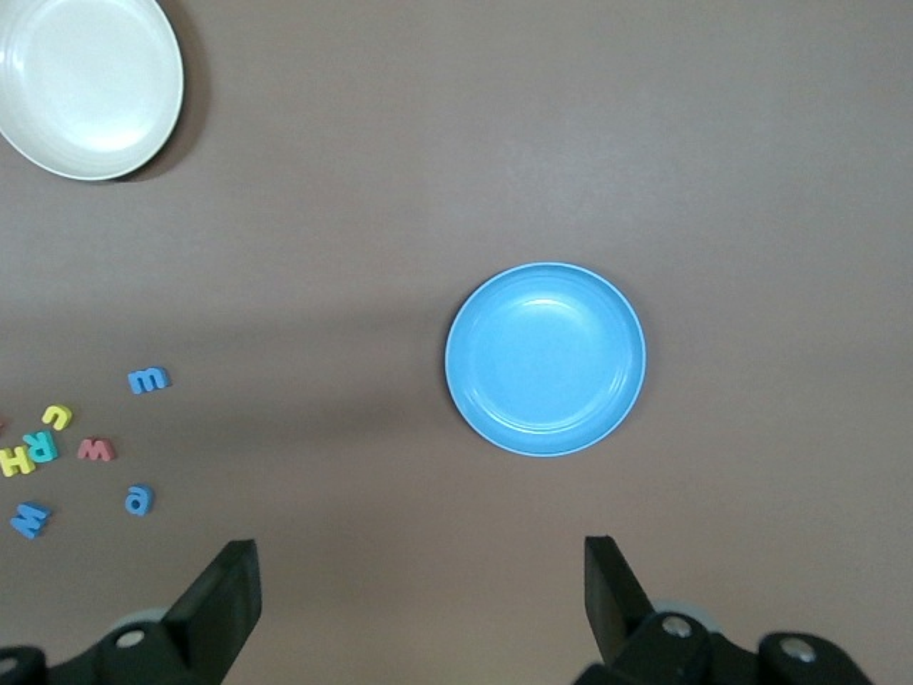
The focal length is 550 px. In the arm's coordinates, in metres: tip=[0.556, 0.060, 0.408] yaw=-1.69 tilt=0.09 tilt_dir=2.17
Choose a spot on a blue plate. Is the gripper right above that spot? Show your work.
Blue plate: pixel (547, 348)
Going straight down, the gripper lands at: (471, 334)
Error right in the image ~ 0.077 m
Error up in the image ~ -0.016 m
Image right, in the arm's axes = (cos(yaw), sin(yaw)) = (cos(-1.69), sin(-1.69)) = (-0.119, -0.993)
Image up, in the arm's axes = (-sin(yaw), cos(yaw)) = (0.993, -0.119)
Move = error right * image right + error up * image up = 0.077 * (-0.119, -0.993) + (-0.016) * (0.993, -0.119) = (-0.025, -0.075) m
Target = tip + move = (0.556, 0.060) + (-0.025, -0.075) = (0.531, -0.015) m
Distance to move = sqrt((-0.025)**2 + (-0.075)**2) = 0.079 m
Lined up (within 0.02 m)? 0.079 >= 0.02, so no
